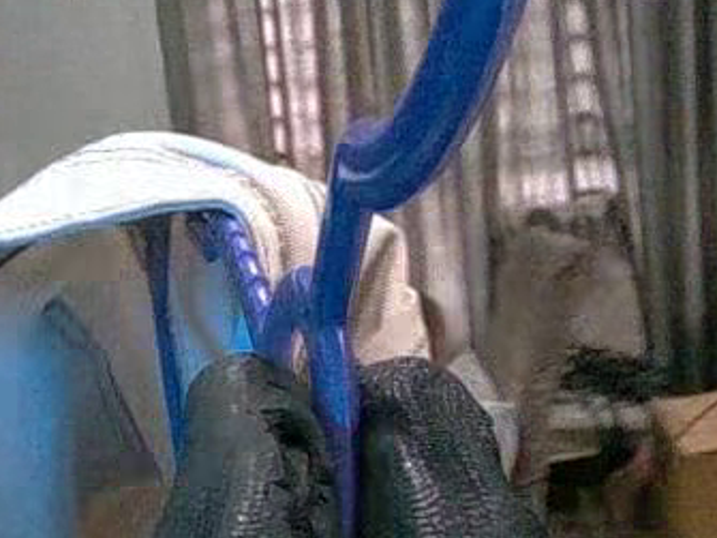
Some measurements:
(1) Length of the straight line joining pixel (367,204) and pixel (482,479)? (Unit: cm) Just the number.
Solution: 2.7
(2) What's the z-distance of pixel (367,204) from the camera? (Unit: cm) Just the number.
Solution: 8.2
(3) Report the depth value at pixel (482,479). (Unit: cm) Just the number.
Solution: 7.2
